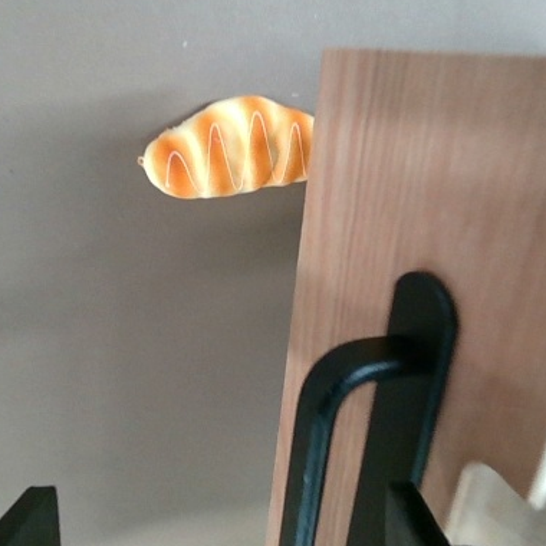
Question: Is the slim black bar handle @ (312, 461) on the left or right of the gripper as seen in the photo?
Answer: right

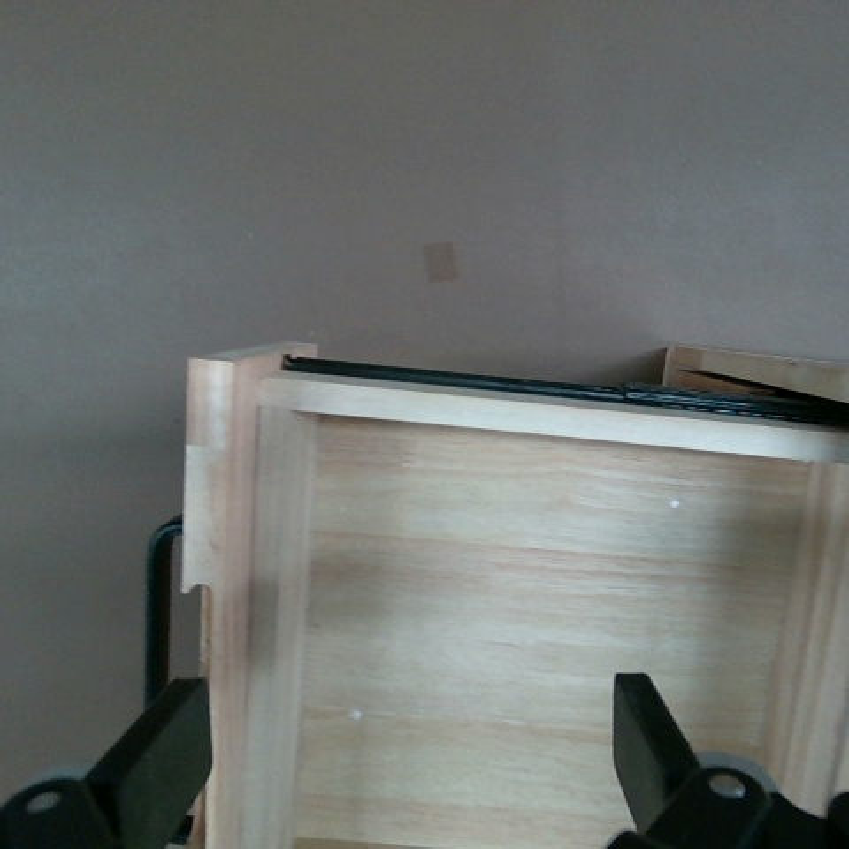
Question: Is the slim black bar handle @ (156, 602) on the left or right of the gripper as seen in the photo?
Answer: left

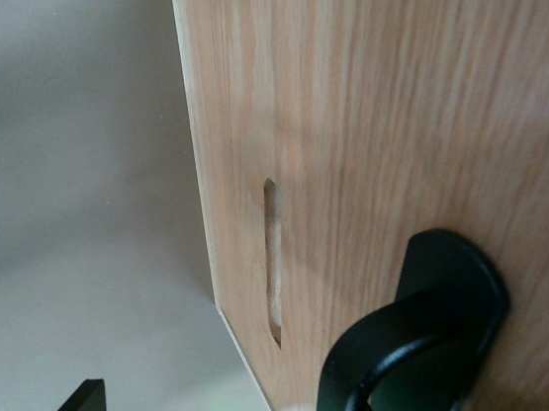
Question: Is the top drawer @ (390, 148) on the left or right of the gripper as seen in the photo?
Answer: right

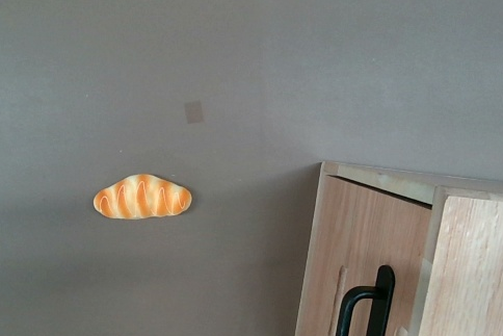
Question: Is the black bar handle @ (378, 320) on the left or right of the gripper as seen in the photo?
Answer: right

